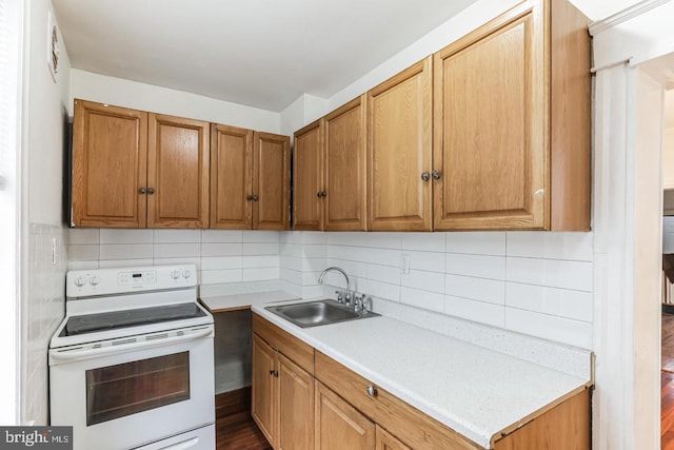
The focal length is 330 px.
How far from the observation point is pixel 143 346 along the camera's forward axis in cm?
174

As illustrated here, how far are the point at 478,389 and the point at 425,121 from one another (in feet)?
3.29

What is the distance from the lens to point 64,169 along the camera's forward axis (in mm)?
1883

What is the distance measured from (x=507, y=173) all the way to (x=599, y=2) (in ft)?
2.35

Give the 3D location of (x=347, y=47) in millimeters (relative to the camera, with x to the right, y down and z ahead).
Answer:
(57, -1012, 1867)

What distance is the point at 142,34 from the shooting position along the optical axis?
173 centimetres

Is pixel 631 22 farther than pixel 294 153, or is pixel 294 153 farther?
pixel 294 153

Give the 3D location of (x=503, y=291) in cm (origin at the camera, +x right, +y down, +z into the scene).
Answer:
(71, 28, 139)

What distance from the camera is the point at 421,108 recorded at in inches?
53.9

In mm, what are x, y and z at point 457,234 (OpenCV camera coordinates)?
(586, 46, 1588)

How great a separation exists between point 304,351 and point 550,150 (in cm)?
134

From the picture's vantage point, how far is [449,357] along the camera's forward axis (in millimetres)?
1308

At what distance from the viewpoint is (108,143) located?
1.92m

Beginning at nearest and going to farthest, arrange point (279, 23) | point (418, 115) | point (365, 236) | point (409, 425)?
point (409, 425), point (418, 115), point (279, 23), point (365, 236)

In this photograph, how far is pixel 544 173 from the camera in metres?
0.97

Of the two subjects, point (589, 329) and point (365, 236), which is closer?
point (589, 329)

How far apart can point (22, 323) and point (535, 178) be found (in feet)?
5.45

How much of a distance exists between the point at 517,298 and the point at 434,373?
49 centimetres

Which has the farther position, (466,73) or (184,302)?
(184,302)

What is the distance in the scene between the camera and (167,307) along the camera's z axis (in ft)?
7.29

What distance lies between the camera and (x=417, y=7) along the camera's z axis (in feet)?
5.00

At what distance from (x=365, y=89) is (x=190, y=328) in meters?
1.85

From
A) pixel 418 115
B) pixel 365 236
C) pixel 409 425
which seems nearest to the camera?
pixel 409 425
